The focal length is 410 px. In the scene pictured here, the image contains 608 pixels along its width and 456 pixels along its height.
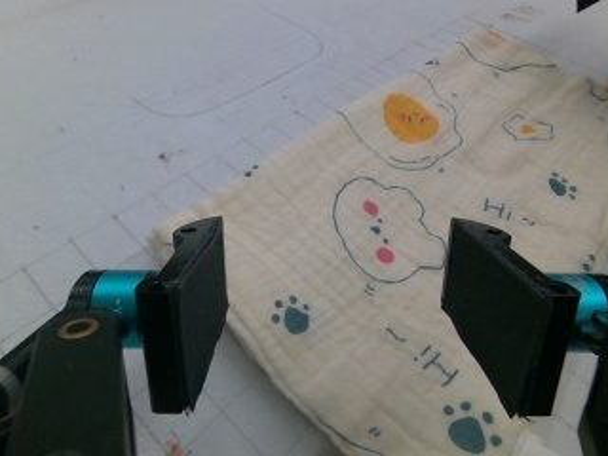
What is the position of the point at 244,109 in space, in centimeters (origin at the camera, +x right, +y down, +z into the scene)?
(-3.5, -6.9, 23.8)

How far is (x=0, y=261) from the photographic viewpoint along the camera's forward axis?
15.9 cm

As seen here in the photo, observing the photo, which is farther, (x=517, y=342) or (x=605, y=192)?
(x=605, y=192)

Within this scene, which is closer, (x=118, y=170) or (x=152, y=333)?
(x=152, y=333)

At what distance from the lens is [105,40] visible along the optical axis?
0.892 feet

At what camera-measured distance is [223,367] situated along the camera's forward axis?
14.2 cm

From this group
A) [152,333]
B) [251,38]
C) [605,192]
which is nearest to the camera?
[152,333]

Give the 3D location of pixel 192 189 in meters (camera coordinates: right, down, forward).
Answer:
(-0.053, -0.018, 0.195)

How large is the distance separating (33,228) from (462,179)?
0.200 metres

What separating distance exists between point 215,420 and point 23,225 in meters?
0.117

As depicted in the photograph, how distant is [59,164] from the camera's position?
0.642 ft

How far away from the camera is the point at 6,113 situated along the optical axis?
0.216 meters

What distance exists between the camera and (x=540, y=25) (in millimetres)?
361

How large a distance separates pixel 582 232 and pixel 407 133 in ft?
0.316

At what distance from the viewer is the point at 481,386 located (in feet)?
0.485

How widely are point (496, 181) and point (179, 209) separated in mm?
160

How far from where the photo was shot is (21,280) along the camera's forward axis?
0.508 ft

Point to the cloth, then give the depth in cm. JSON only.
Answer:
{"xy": [388, 238], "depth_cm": 18.2}
